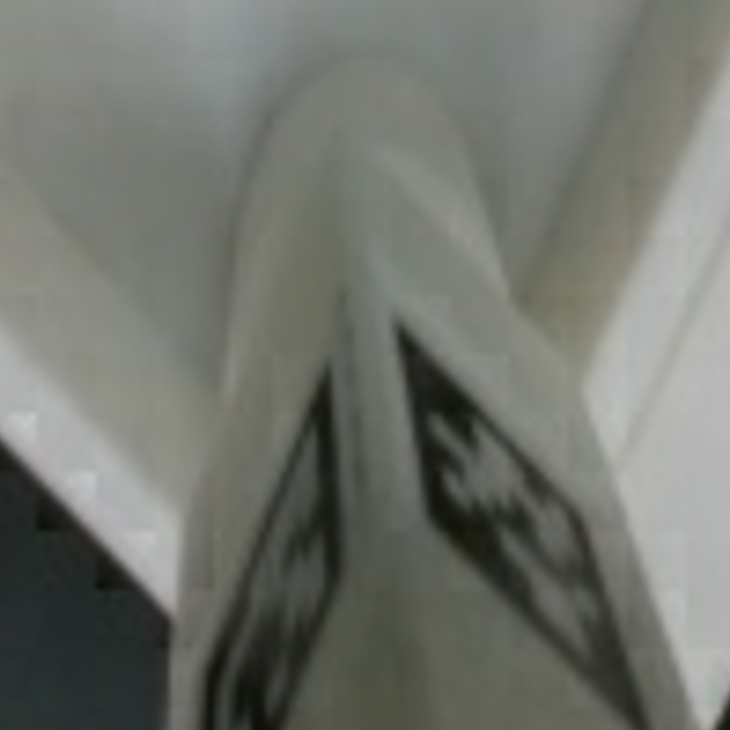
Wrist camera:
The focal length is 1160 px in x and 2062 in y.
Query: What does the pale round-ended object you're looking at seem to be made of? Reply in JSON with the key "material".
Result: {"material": "plastic"}
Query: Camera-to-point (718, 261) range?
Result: 125 millimeters
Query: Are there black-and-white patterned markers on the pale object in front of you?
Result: Yes, there are.
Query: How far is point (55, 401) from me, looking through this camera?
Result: 125 millimeters
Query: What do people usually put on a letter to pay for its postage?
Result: A stamp
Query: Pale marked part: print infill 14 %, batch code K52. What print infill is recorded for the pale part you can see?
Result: The recorded print infill is 14 %.
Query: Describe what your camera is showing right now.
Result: A blurry close-up shows a pale, round-ended object with dark patterned markers on two of its faces, set against light surfaces with a dark area at the lower left.
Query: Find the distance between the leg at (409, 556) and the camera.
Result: 72 millimeters
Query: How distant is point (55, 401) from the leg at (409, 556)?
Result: 64 millimeters
